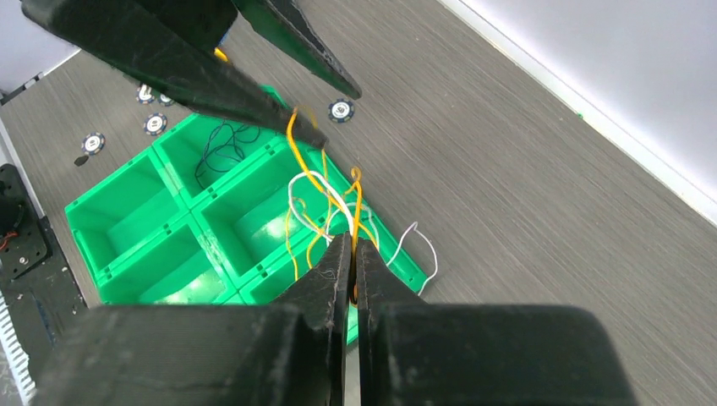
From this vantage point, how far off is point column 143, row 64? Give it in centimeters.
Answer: Approximately 12.6 centimeters.
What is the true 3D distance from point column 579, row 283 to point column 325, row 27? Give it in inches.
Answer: Approximately 20.8 inches.
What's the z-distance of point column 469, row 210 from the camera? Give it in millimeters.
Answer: Approximately 478 millimeters.
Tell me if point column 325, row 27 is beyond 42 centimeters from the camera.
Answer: Yep.
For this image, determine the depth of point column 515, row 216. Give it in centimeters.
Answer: Approximately 46.7 centimeters.
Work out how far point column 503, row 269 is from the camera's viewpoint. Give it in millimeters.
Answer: Approximately 451 millimeters.
